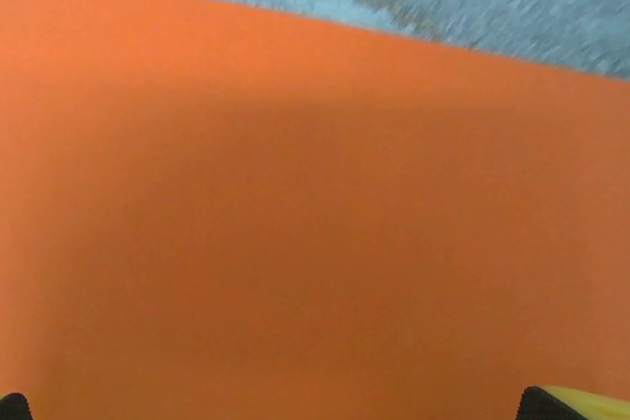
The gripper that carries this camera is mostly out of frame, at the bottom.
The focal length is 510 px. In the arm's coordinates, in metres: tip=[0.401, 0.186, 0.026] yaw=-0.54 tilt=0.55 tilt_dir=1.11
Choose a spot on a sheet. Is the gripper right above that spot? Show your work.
Sheet: pixel (268, 199)
Spot straight below the gripper: (277, 398)
Offset right in the picture ≈ -0.001 m
Offset up in the picture ≈ 0.041 m
Picture right, in the arm's axes = (cos(yaw), sin(yaw)) = (cos(-0.54), sin(-0.54)) = (0.858, -0.514)
Picture up, in the arm's axes = (-sin(yaw), cos(yaw)) = (0.514, 0.858)
Move = offset right · picture right + offset up · picture up = -0.001 · (0.858, -0.514) + 0.041 · (0.514, 0.858) = (0.020, 0.036) m
New position = tip + move = (0.401, 0.186) + (0.020, 0.036) = (0.421, 0.222) m
Distance to move = √(0.020² + 0.036²) = 0.041 m
Lined up (within 0.02 m)? 0.041 ≥ 0.02, so no
